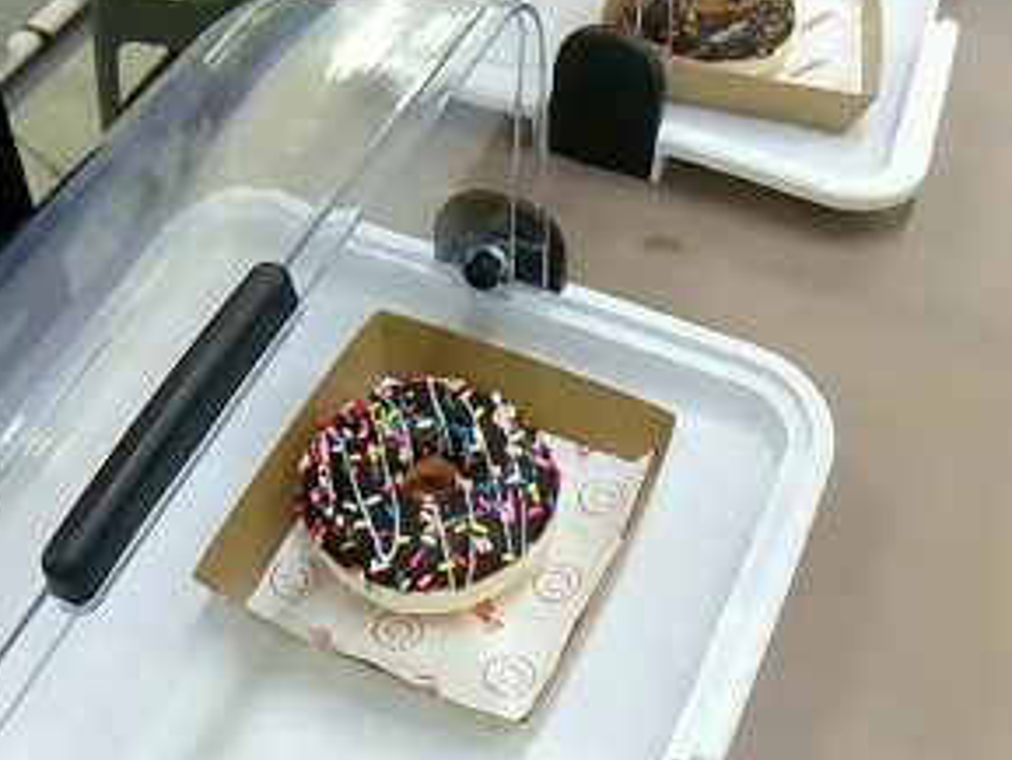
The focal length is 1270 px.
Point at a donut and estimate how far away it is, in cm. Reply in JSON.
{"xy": [428, 485], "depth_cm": 44.7}
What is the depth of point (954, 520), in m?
0.476
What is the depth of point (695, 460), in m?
0.485
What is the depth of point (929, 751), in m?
0.423
